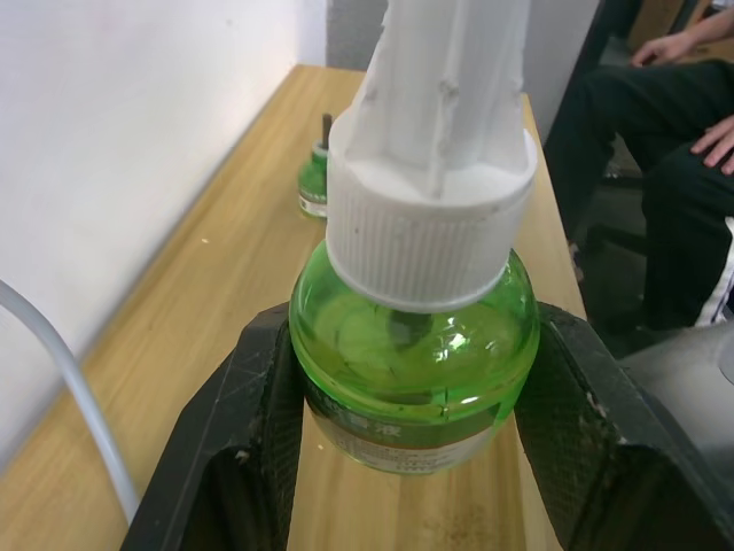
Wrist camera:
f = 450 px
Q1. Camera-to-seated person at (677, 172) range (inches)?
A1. about 33.0 inches

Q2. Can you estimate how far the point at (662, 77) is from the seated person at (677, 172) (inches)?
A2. about 9.3 inches

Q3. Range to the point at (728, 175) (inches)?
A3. about 30.5 inches

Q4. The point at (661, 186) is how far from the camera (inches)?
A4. about 34.0 inches

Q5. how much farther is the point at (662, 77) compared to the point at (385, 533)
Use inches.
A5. about 28.4 inches

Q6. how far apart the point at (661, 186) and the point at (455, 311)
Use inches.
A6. about 39.0 inches

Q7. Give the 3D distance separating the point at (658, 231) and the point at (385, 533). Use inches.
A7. about 36.4 inches

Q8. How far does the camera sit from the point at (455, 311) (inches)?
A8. about 2.5 inches

